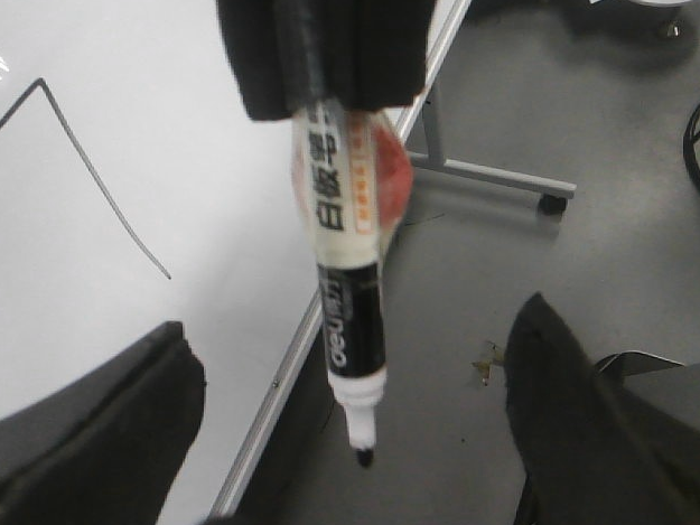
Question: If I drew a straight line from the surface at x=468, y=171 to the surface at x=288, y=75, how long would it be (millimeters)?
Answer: Roughly 1139 mm.

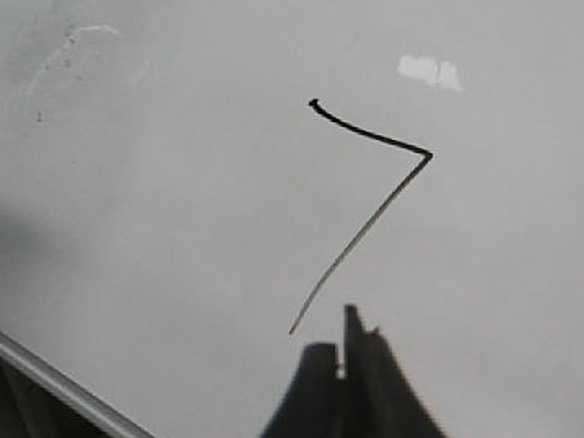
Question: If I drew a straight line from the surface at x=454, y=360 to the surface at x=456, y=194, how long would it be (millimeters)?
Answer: Roughly 88 mm.

